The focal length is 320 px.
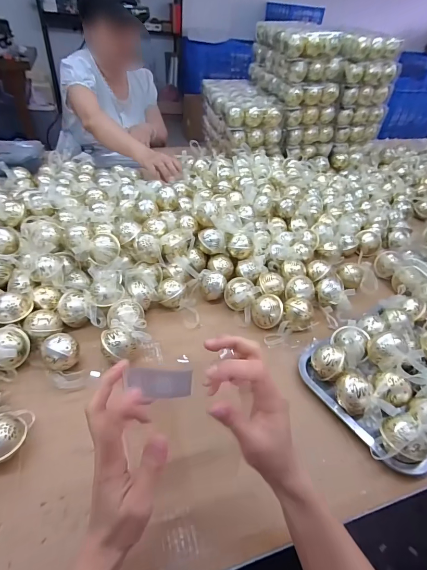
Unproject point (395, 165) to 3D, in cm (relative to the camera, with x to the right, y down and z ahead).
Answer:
(66.2, -43.5, 116.7)

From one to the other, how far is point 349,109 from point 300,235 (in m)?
0.563

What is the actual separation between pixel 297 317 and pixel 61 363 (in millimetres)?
386

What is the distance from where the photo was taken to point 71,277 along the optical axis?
573 mm

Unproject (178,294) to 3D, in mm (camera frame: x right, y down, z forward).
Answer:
(-63, 16, 574)

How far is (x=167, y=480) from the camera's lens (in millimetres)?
379

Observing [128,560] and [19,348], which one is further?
[19,348]

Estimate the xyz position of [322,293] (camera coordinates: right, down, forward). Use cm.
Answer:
(20.9, 1.7, 61.7)

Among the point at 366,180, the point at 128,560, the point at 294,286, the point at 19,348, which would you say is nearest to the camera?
the point at 128,560

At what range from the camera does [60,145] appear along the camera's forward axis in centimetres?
126.8

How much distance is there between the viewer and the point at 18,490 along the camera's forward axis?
371mm

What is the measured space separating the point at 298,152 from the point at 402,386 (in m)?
0.838

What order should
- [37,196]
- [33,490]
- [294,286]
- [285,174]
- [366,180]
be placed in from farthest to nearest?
[366,180]
[285,174]
[37,196]
[294,286]
[33,490]

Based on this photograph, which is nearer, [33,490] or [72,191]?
[33,490]

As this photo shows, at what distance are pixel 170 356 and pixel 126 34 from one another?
1108mm

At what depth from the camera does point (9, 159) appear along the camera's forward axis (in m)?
0.950

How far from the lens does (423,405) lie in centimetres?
43.3

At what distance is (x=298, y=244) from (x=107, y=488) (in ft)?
1.924

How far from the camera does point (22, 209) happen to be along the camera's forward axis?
67.3 cm

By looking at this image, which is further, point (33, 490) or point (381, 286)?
point (381, 286)

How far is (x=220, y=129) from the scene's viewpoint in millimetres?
1039

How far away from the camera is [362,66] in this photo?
93.5 centimetres

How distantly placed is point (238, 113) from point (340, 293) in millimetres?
614
